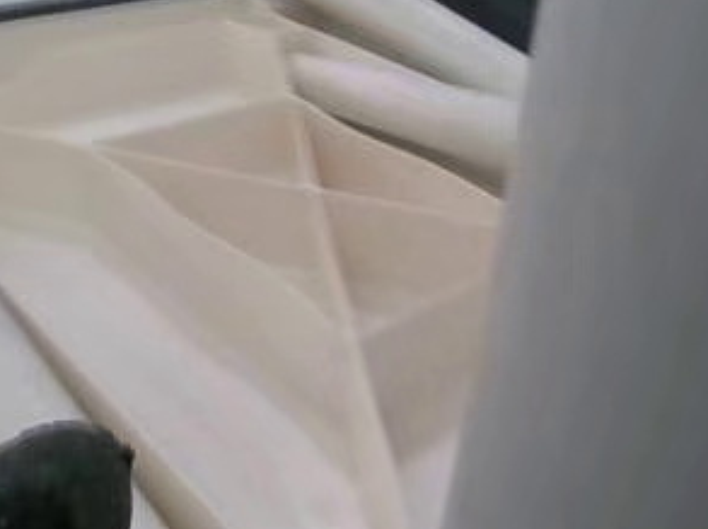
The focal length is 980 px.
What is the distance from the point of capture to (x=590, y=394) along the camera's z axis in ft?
0.22

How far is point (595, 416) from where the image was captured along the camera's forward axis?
0.216 ft

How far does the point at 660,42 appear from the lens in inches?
3.58

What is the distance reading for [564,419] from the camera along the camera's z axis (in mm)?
69

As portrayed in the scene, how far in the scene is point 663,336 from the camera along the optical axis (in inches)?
2.43
